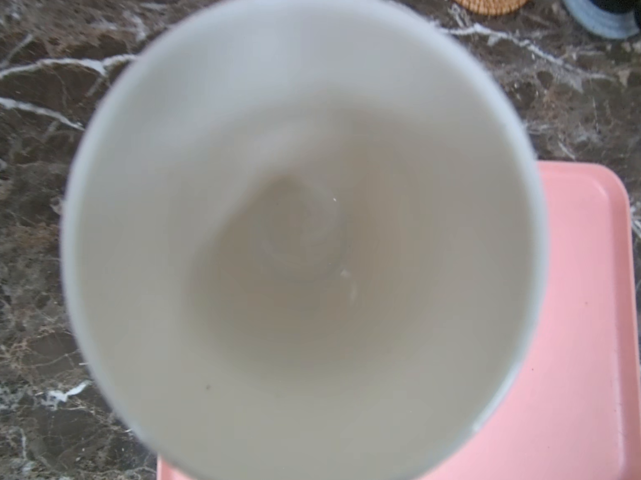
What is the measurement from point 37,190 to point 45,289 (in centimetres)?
6.7

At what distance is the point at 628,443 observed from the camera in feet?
0.813

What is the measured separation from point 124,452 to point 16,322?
0.378ft

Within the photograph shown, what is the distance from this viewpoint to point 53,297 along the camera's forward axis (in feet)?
0.630

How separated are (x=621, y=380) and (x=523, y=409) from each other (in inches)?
3.67

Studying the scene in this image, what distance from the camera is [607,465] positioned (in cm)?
24.6

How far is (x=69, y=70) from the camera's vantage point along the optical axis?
202 mm

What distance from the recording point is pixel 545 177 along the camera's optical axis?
0.252 m

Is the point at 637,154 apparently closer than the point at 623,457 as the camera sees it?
No

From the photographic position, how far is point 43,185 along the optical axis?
195 millimetres

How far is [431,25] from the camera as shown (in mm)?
249

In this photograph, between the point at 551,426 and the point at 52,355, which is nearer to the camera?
the point at 52,355

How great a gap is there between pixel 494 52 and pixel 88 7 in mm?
340

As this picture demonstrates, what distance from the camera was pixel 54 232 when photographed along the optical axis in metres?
0.195

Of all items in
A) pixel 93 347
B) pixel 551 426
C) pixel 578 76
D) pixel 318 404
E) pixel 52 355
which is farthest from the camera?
pixel 578 76

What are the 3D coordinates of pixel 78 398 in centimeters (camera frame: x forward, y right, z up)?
(19.1, -17.2, -10.5)

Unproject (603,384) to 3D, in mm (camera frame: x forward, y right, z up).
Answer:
(250, 243, -116)

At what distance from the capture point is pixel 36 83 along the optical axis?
19.8cm

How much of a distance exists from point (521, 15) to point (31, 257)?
17.68 inches

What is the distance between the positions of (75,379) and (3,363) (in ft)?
0.158

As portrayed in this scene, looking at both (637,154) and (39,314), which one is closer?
(39,314)

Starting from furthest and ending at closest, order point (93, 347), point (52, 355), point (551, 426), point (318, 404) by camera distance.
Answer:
point (551, 426), point (52, 355), point (318, 404), point (93, 347)

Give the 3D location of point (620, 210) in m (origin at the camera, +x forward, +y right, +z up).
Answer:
(0.253, 0.261, 0.024)
